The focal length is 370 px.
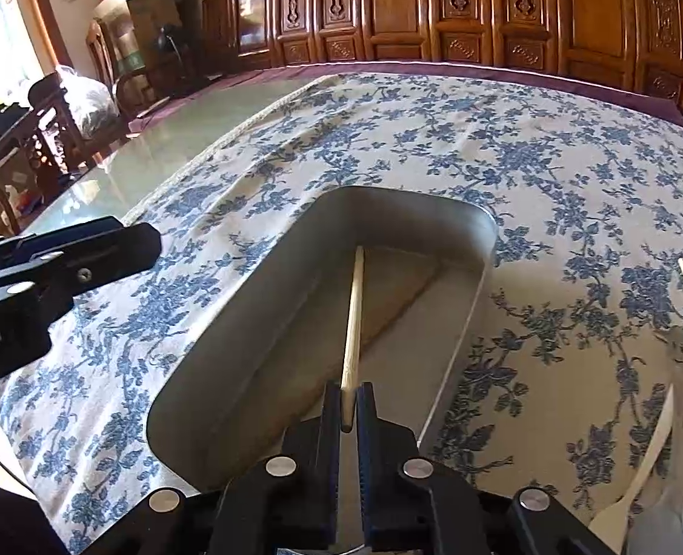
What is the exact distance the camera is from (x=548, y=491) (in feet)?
0.457

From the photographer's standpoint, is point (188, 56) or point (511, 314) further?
point (188, 56)

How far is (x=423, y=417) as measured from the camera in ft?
0.601

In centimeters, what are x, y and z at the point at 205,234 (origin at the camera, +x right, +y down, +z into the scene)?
(-13.0, -4.3, 33.9)

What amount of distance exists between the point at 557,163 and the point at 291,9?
4.787 ft

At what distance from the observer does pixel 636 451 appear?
0.137 m

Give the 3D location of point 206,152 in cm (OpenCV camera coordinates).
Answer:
(-20.0, -18.7, 50.9)

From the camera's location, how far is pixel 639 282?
8.28 inches

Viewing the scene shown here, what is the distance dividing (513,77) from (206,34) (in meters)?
1.525

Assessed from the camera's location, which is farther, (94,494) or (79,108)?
(79,108)

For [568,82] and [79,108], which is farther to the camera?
[79,108]

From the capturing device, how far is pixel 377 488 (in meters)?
0.072

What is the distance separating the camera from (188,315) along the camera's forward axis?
27.2 centimetres

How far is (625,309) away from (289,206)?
29.9 cm

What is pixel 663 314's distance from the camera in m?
0.189

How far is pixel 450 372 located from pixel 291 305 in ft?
0.412

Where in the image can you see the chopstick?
(353, 317)

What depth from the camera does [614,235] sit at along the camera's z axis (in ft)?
0.818

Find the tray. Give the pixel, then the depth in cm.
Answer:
(227, 341), 19.6 cm
